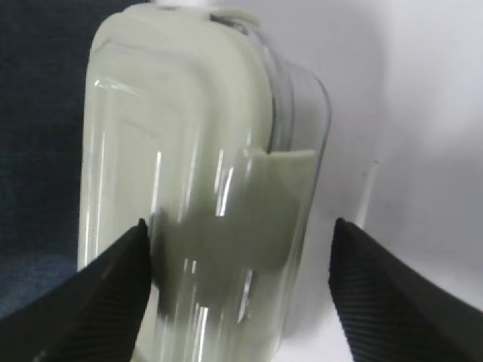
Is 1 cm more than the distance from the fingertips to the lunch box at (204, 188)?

no

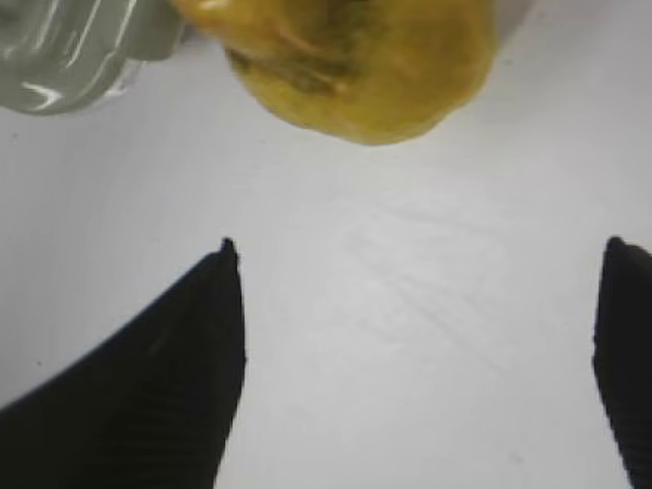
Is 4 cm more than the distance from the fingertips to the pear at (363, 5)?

no

